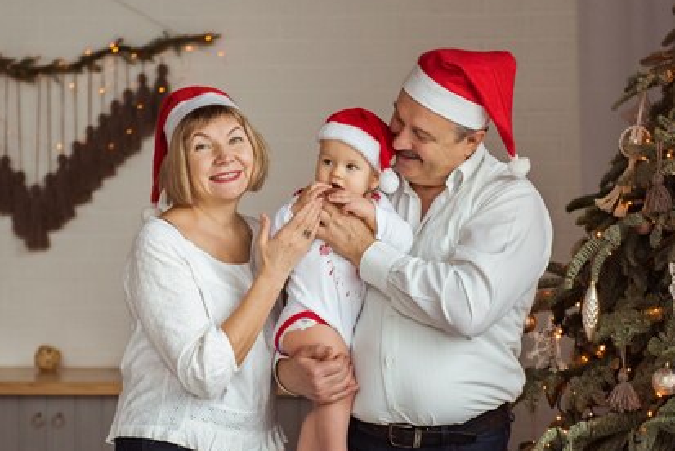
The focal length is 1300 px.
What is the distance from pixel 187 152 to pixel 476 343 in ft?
2.41

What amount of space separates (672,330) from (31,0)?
298cm

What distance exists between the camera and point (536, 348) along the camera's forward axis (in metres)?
3.54

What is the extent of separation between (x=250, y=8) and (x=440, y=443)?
8.97 ft

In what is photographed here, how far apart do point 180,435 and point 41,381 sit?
2.11 metres

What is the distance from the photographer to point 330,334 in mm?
2730

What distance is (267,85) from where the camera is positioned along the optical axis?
5.04 meters

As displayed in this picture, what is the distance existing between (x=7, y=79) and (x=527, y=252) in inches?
118

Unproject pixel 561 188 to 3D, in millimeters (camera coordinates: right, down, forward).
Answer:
(852, -139, 5011)

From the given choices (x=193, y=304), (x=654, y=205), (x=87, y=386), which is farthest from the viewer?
(x=87, y=386)

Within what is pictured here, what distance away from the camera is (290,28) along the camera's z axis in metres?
5.04

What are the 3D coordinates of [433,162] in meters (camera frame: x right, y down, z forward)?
(0.21, -0.13, 2.81)

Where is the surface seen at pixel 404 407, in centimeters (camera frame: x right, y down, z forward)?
(14, 38, 268)

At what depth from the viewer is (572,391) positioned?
11.0 ft

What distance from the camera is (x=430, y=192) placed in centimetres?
289

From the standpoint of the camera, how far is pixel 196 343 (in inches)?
102

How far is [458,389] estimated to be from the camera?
2.69 m

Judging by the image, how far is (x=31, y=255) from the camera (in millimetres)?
5052

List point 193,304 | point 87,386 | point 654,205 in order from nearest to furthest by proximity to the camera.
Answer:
point 193,304
point 654,205
point 87,386

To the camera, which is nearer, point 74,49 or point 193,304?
point 193,304

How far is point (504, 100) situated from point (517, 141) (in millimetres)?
2210

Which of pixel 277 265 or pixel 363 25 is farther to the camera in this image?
pixel 363 25
